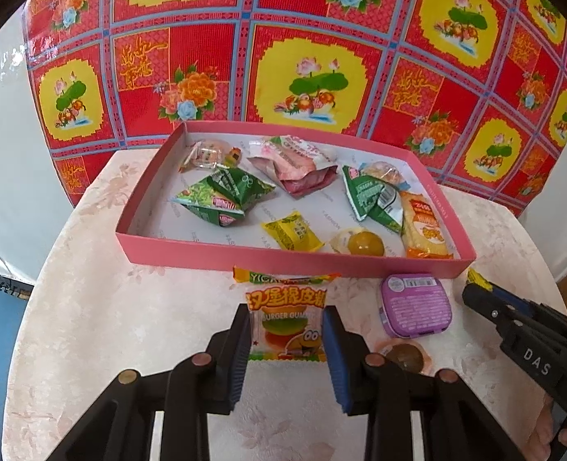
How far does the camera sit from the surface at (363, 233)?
Roughly 0.182 meters.
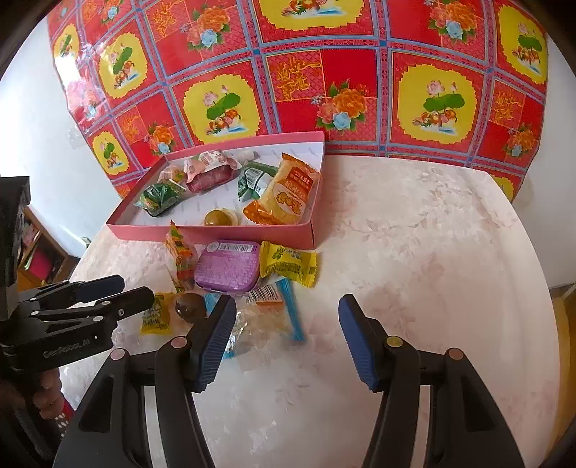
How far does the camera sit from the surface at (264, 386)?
Roughly 0.121 meters.
